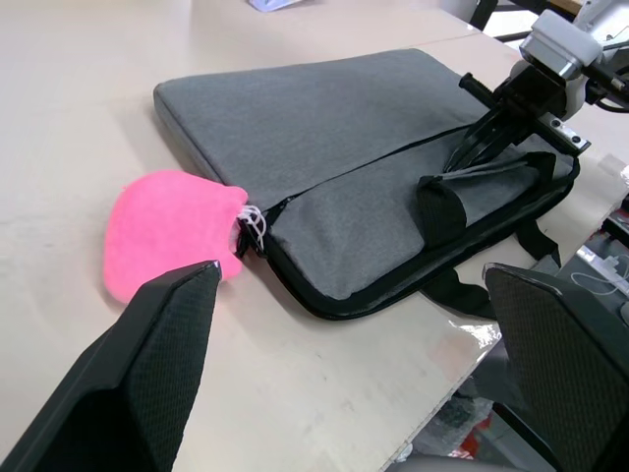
how far away is point (x=318, y=448) from the camera in this shot
In centimetres, please. Just the number.
20.2
how far away is point (x=121, y=155) from the camera in this shot
In centimetres, please. Just the number.
31.9
how far away is point (x=299, y=446) from the camera in this shot
In centimetres, please. Just the number.
20.1
how far away is point (x=582, y=320) from the camera in this shot
In centimetres, please. Just the number.
6.8
how far away is point (x=387, y=334) from the camera in this shot
In centimetres, please. Just the number.
25.4
how far away is point (x=215, y=166) from the camera in this shot
In centimetres, please. Just the number.
28.6
Not the pixel distance, the real one: how far is point (x=299, y=446) from point (x=121, y=155) (centimetres)? Just the number.
26.3
Please tell me the depth of point (x=550, y=29) as seen from the camera. In centimetres, please. Just the number.
27.5
